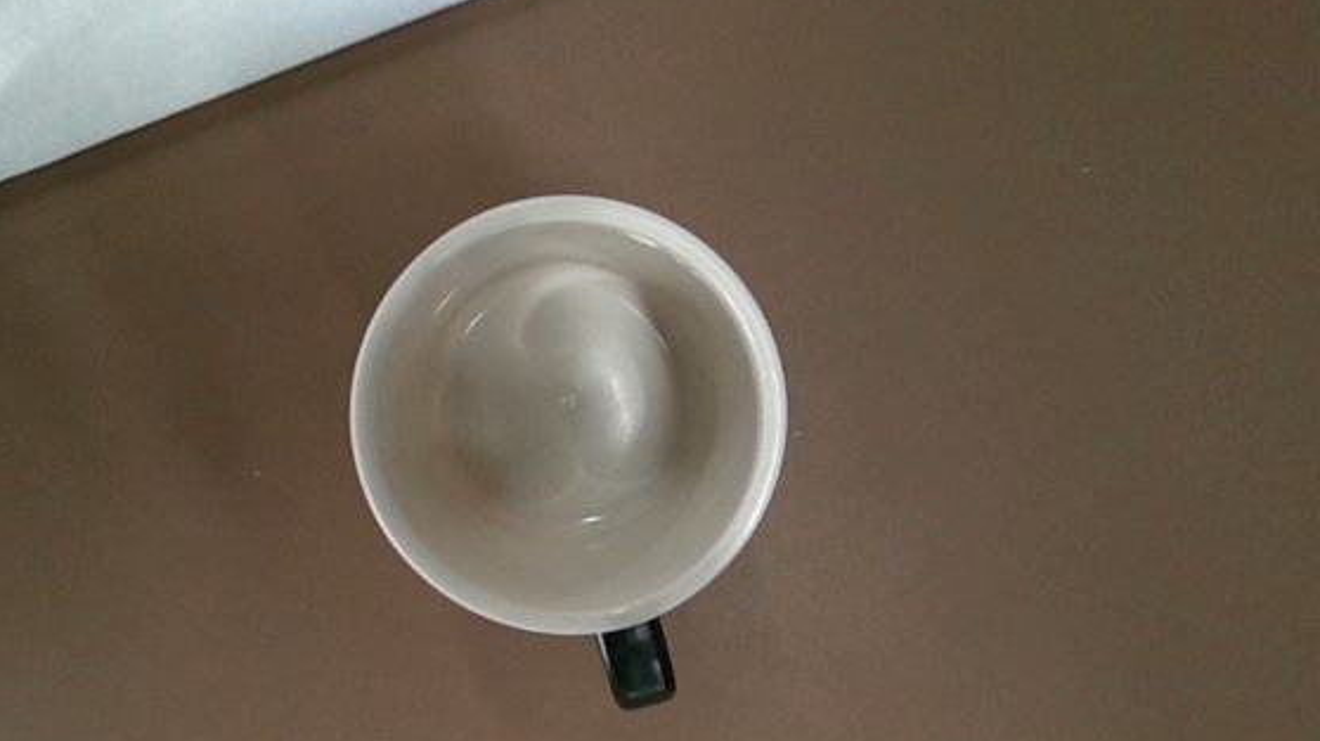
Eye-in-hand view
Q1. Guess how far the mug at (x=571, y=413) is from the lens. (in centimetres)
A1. ~28.4 centimetres.

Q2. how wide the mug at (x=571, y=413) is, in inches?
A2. ~3.8 inches.

